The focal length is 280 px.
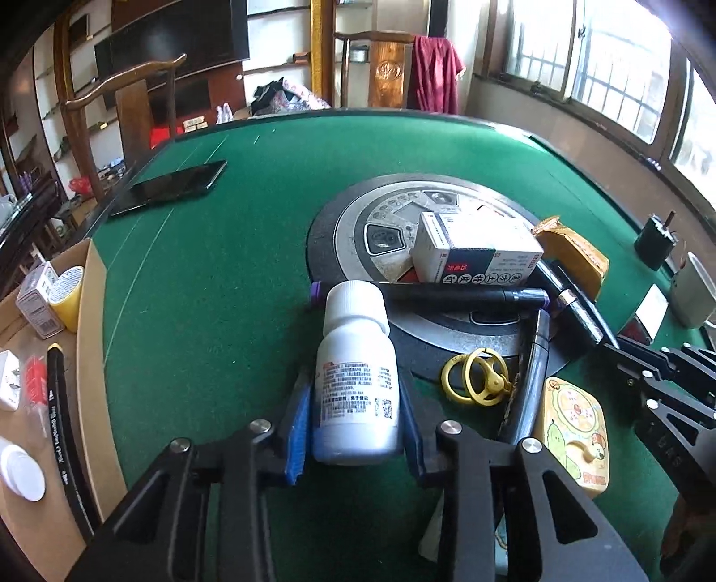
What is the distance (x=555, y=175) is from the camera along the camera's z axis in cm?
32.8

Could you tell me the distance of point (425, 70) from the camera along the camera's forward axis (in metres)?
0.768

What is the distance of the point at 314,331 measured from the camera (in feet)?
0.483

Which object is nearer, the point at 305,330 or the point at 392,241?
the point at 305,330

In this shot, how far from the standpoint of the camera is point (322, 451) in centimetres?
8.0

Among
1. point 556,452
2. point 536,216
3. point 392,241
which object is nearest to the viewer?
point 556,452

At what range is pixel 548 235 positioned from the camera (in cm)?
17.2

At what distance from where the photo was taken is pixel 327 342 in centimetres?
10.5

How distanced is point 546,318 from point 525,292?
0.069 ft

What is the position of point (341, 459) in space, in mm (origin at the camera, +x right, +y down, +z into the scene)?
(-4, 51, 80)

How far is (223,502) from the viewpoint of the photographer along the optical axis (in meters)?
0.046

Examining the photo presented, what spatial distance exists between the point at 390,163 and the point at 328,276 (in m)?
0.190

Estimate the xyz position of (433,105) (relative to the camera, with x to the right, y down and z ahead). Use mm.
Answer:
(315, -789, 864)

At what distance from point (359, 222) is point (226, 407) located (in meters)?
0.157

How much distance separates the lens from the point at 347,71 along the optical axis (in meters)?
0.845

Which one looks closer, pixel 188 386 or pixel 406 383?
pixel 406 383

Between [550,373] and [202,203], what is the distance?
0.321m

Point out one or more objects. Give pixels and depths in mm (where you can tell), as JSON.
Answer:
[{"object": "white pill bottle", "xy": [356, 381], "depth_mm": 91}, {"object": "yellow ring clip", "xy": [477, 376]}, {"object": "green table", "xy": [215, 278], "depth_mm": 170}, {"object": "cardboard box", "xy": [87, 349]}, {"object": "black phone", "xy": [172, 186], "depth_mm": 248}]
